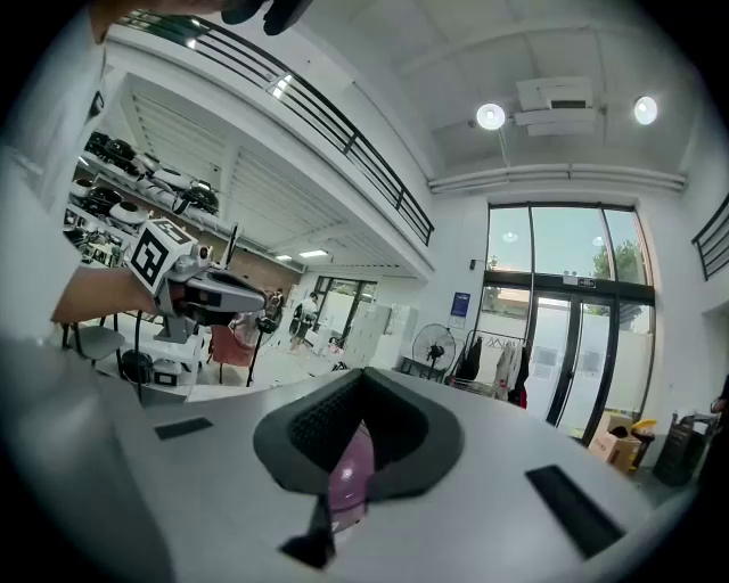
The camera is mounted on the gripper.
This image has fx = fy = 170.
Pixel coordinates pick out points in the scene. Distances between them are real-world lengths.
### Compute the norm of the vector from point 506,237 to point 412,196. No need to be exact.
Close to 217 centimeters.

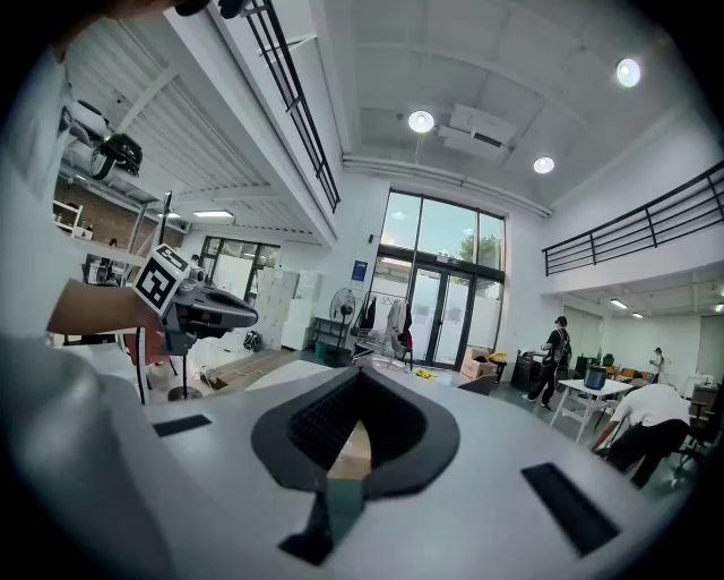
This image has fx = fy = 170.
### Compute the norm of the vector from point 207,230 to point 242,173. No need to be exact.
Close to 432 centimeters.

